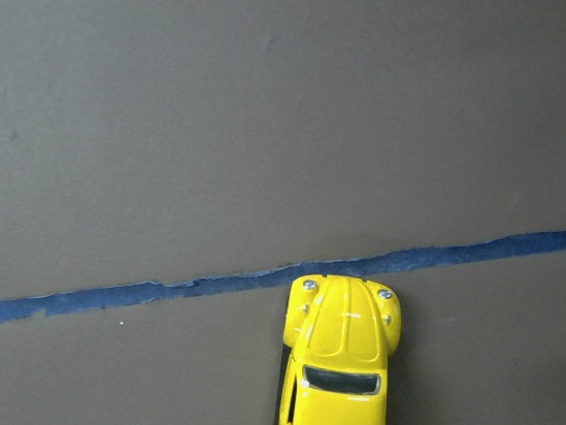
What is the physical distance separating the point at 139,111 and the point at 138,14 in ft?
0.146

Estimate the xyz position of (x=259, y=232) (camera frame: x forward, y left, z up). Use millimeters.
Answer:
(216, 11, -9)

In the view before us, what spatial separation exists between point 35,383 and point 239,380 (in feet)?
0.301

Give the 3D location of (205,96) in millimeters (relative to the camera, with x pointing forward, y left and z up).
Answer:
(218, 35, 53)

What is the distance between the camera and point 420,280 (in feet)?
0.708

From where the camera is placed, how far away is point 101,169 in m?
0.216

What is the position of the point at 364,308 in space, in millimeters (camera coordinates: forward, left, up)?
(194, -33, -39)

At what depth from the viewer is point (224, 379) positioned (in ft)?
0.700

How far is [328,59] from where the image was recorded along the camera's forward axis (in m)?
0.219

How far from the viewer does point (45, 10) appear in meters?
0.218

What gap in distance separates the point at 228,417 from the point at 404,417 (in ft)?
0.259

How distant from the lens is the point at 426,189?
0.713 feet

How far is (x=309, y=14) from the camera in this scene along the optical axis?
22.0 cm

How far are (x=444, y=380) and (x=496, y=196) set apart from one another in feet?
0.281

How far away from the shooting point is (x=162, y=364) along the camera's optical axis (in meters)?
0.213

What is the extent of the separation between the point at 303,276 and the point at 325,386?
4.7 centimetres

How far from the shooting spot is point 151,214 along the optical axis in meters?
0.215

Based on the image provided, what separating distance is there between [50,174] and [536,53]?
22.7 centimetres
